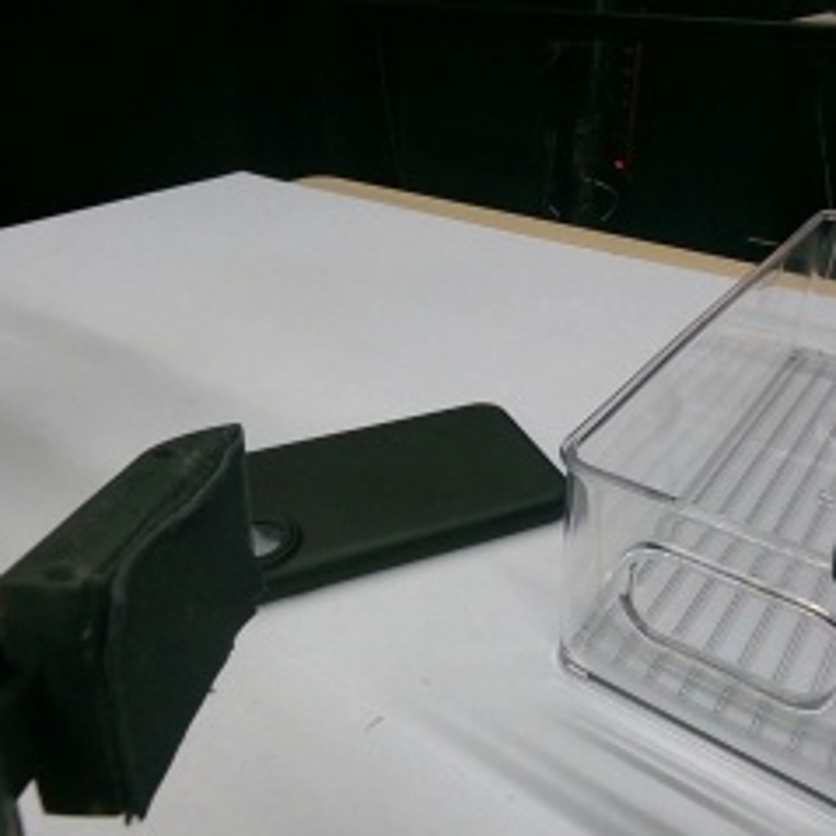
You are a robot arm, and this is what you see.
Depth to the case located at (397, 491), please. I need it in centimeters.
Approx. 27.7 cm.
